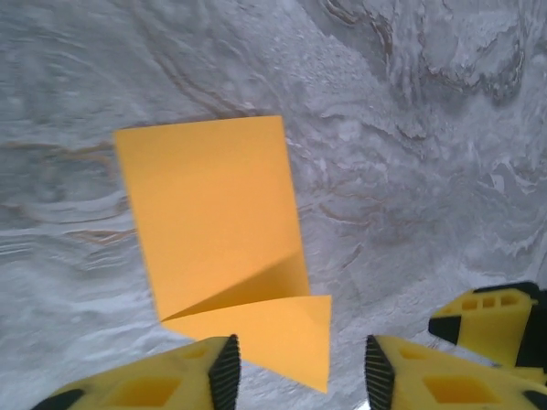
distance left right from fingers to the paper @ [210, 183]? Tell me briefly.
For the paper: 5.1 cm to the left.
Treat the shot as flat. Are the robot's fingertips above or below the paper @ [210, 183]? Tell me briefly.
In the shot, the robot's fingertips are below the paper @ [210, 183].
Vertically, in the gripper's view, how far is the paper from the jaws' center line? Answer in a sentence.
Move 0.4 cm up.
